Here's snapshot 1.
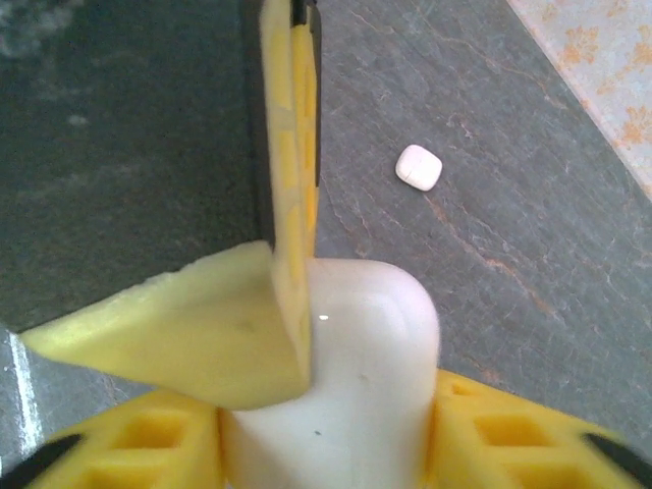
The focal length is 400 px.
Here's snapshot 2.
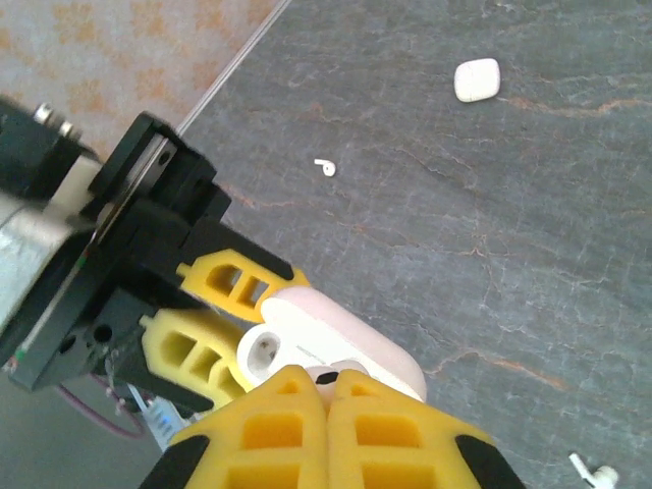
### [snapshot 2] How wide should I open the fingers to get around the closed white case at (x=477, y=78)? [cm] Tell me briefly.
Roughly 4.6 cm.

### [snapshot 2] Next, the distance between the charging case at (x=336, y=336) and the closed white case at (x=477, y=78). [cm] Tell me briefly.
Roughly 37.9 cm.

